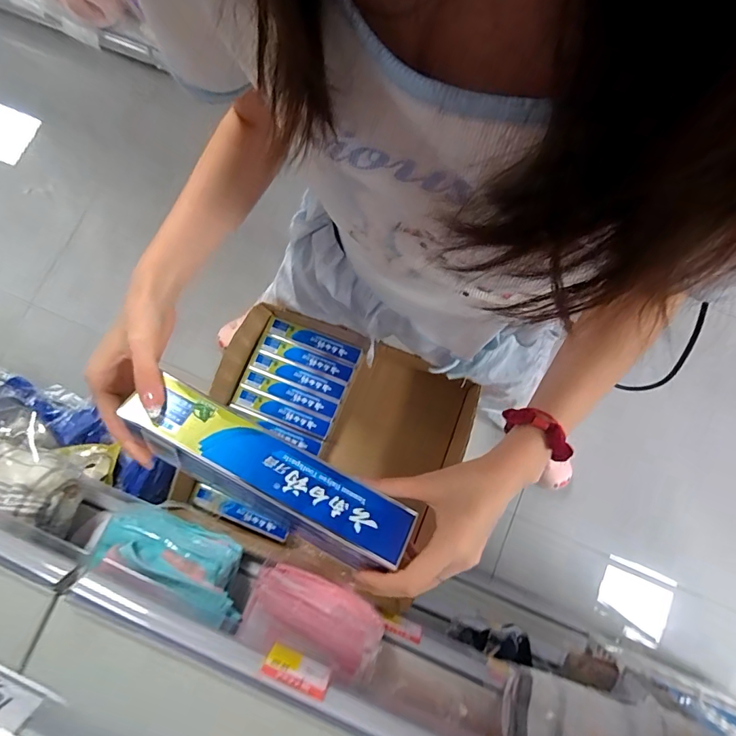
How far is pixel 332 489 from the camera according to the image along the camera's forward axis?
32.5 cm

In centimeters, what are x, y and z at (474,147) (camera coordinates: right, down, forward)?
(4.3, -8.9, 17.7)

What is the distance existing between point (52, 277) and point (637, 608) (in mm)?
2149

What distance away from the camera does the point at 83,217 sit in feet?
4.99

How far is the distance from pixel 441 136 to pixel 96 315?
154.1cm

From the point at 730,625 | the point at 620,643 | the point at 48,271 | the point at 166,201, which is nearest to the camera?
the point at 620,643

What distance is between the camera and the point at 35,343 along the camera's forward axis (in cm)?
135.8

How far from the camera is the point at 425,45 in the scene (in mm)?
163

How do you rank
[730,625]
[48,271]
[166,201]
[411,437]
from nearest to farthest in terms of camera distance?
1. [411,437]
2. [730,625]
3. [48,271]
4. [166,201]

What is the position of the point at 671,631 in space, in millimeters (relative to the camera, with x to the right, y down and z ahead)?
(872, 755, 1264)

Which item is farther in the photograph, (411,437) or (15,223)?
(15,223)

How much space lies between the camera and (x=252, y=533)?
743 mm

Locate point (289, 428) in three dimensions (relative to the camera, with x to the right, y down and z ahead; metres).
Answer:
(-0.141, 0.108, 0.789)

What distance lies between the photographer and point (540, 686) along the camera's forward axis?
24.37 inches

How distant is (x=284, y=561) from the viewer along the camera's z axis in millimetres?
664

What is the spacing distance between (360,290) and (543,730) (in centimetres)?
63.9

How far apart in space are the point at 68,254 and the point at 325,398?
4.035ft

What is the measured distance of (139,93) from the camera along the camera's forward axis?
5.153ft

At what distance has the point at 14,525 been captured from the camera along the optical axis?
57.9cm

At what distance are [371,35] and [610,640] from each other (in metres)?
1.30

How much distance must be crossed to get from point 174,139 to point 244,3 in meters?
1.67

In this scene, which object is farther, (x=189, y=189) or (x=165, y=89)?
(x=165, y=89)

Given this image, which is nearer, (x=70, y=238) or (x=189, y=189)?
(x=189, y=189)
